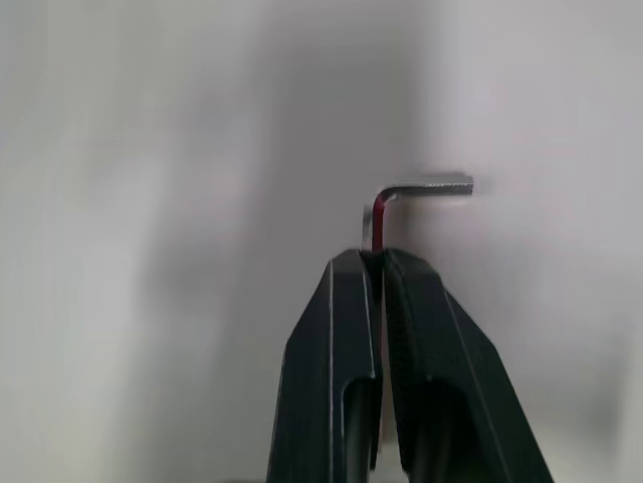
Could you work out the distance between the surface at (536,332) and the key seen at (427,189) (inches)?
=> Around 2 in, point to point.
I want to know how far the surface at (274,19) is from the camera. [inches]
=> The camera is 5 in from the surface at (274,19).
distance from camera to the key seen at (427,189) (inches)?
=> The depth is 4 in.
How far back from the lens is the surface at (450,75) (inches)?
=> 4 in from the camera.
